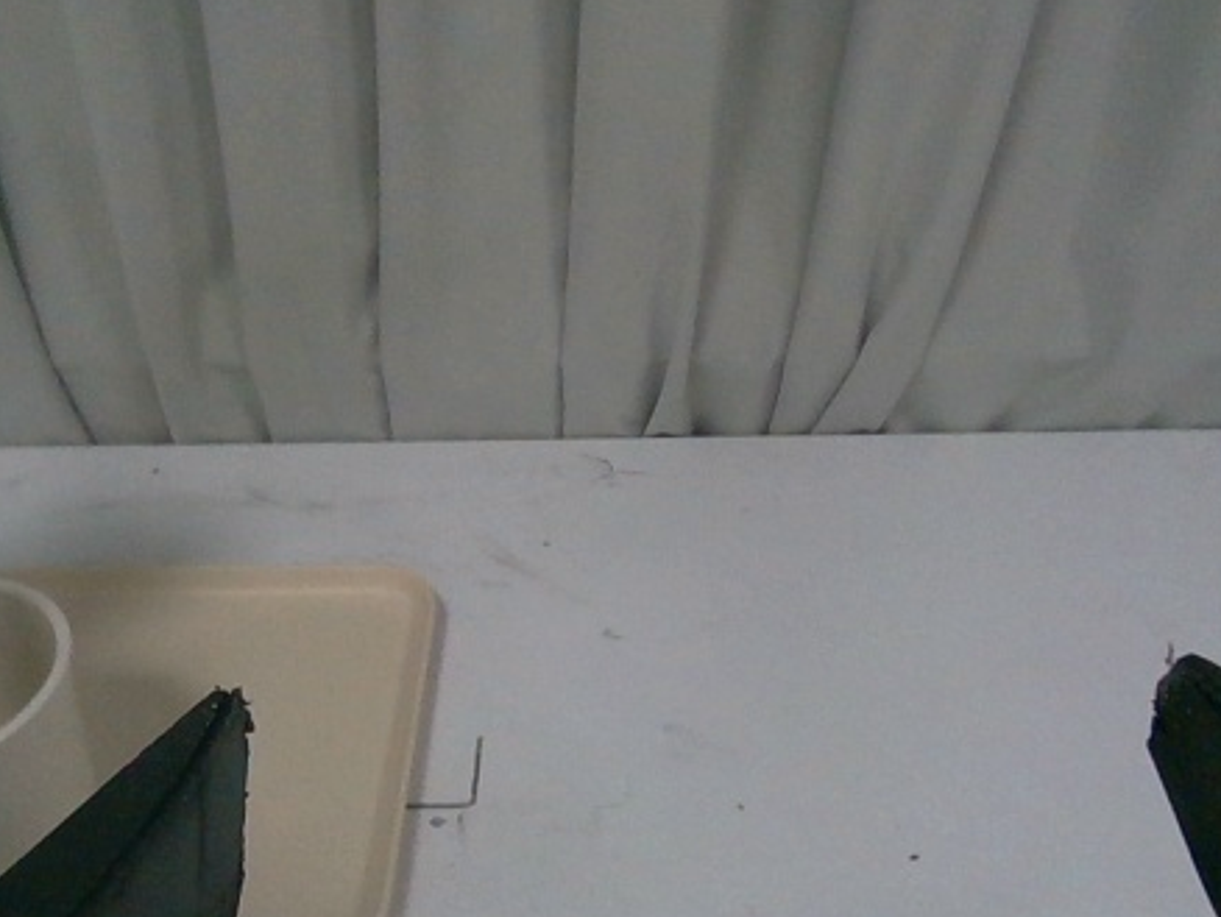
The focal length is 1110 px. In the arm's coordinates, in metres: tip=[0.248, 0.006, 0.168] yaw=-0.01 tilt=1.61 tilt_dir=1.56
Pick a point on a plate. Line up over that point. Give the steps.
Plate: at (330, 740)
Where the gripper would land: below the picture
Offset right in the picture ≈ -0.111 m
Offset up in the picture ≈ 0.267 m
Picture right, in the arm's axes = (cos(yaw), sin(yaw)) = (cos(-0.01), sin(-0.01)) = (1.000, -0.010)
Picture up, in the arm's axes = (-sin(yaw), cos(yaw)) = (0.010, 1.000)
Move = offset right * picture right + offset up * picture up = -0.111 * (1.000, -0.010) + 0.267 * (0.010, 1.000) = (-0.108, 0.268) m
Target = tip + move = (0.248, 0.006) + (-0.108, 0.268) = (0.140, 0.274) m
Distance to move = sqrt((-0.108)^2 + 0.268^2) = 0.289 m
Already lined up (within 0.02 m)? 0.289 >= 0.02, so no
